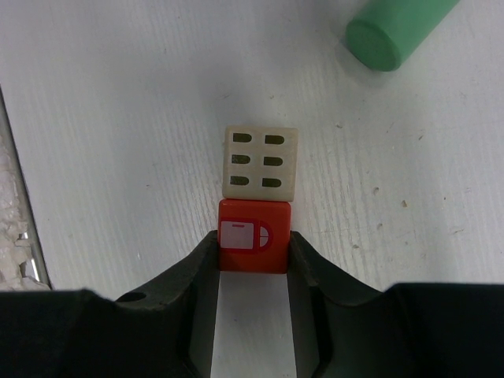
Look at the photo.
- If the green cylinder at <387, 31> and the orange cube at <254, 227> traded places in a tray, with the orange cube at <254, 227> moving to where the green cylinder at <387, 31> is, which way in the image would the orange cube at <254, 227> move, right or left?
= right
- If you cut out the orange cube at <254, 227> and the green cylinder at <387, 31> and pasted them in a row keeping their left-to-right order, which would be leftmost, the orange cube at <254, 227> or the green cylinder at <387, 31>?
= the orange cube
